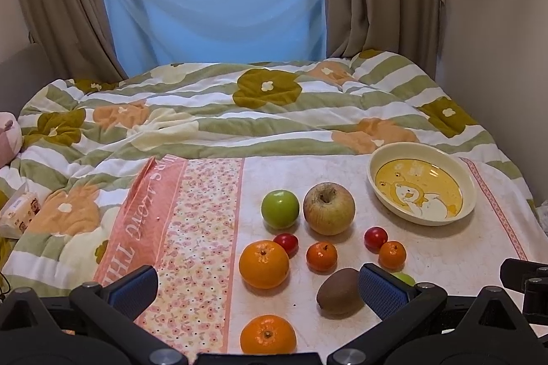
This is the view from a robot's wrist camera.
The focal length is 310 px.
Give me the width of the green apple @ (280, 207), please.
1. 0.077 m 2. 0.038 m 3. 0.054 m
Answer: 3. 0.054 m
What width must the gripper clear to close on the large orange @ (263, 260)?
1. 0.099 m 2. 0.038 m 3. 0.061 m
Answer: 3. 0.061 m
From the camera's point of view, which is nearer: the green apple @ (280, 207) or the large orange @ (263, 260)?
1. the green apple 2. the large orange
Answer: 2. the large orange
